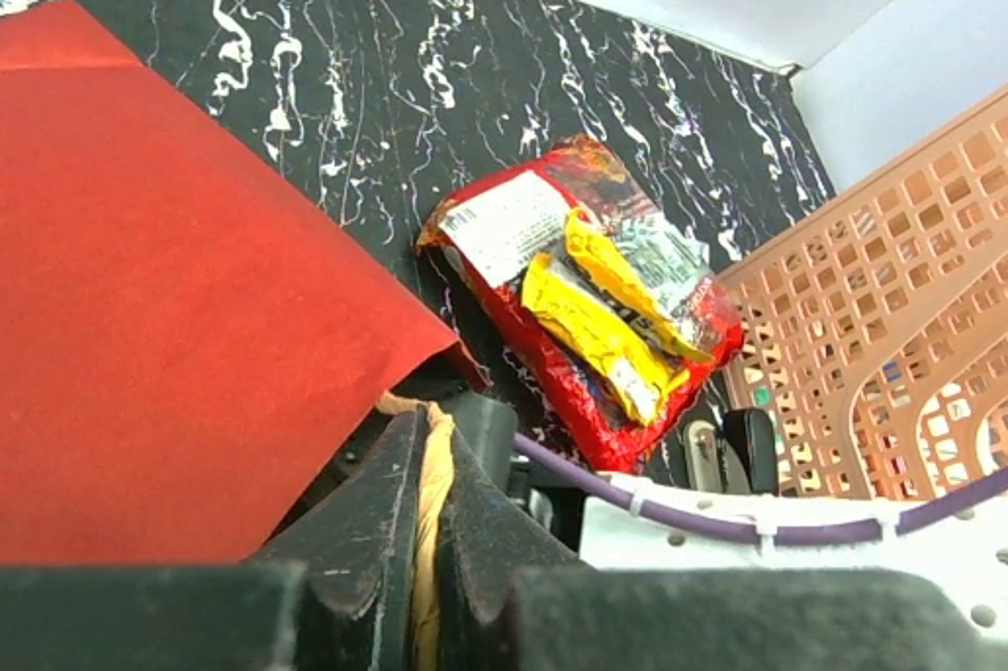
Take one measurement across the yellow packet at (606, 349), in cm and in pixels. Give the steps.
Actual size ≈ 11.9 cm
Endpoints: (524, 280), (664, 399)
Size in the image = √((664 - 524)² + (399 - 280)²) = 184 px
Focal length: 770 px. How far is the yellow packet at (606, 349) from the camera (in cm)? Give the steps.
Distance = focal length × actual size / size in the image = 770 × 11.9 / 184 = 49.8 cm
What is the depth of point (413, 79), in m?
0.608
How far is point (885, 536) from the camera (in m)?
0.256
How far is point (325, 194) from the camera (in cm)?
51.1
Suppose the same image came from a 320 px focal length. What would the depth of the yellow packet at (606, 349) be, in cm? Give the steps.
Distance = focal length × actual size / size in the image = 320 × 11.9 / 184 = 20.7 cm
